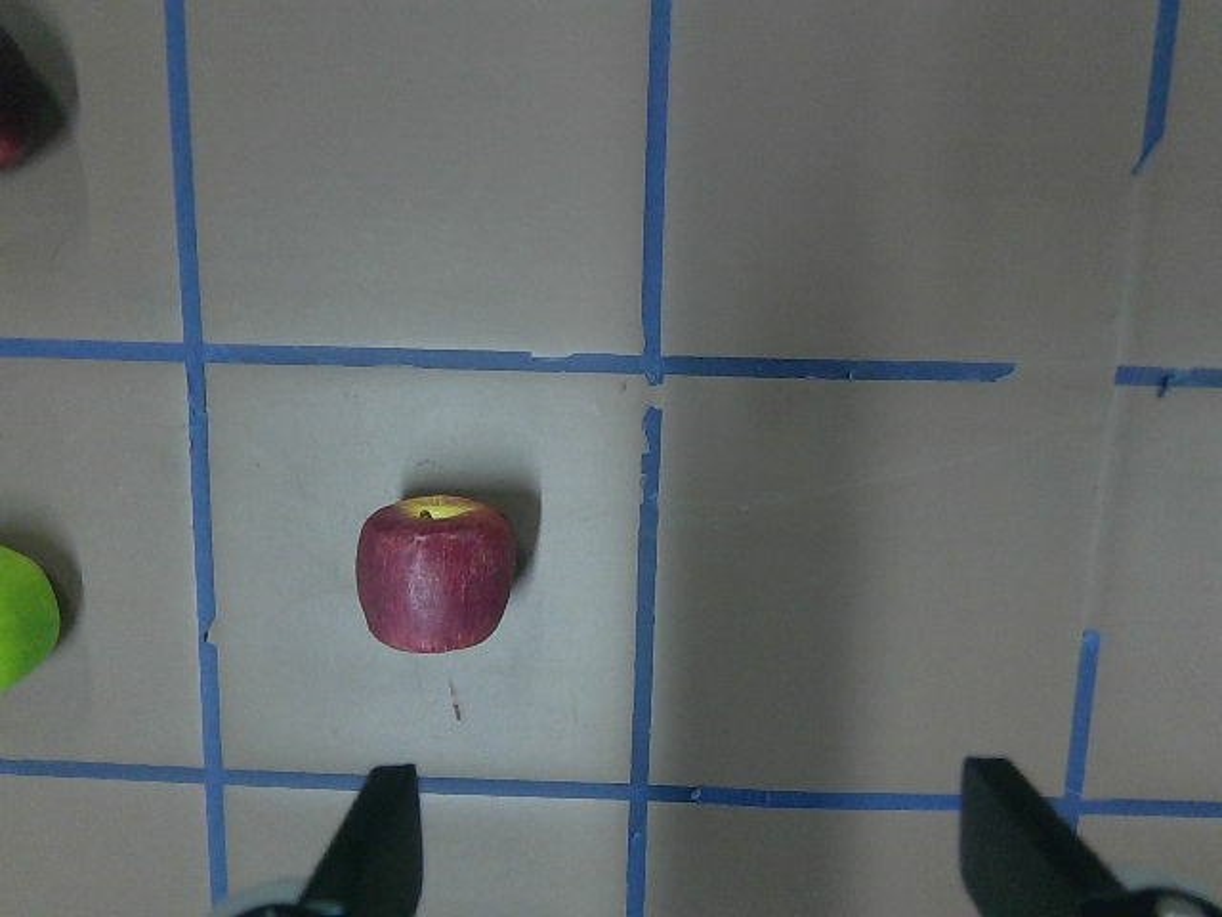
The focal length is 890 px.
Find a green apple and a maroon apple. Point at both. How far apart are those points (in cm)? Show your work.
Green apple: pixel (27, 600), depth ≈ 45.4 cm
Maroon apple: pixel (434, 554), depth ≈ 40.4 cm
Gap across the image ≈ 22.2 cm
Depth gap = 45.4 − 40.4 = 5.0 cm
Total distance = √(gap across the image² + depth gap²) = √(22.2² + 5.0²) = 22.8 cm
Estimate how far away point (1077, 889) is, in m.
0.11
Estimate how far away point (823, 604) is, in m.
0.48
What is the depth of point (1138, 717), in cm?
48.3
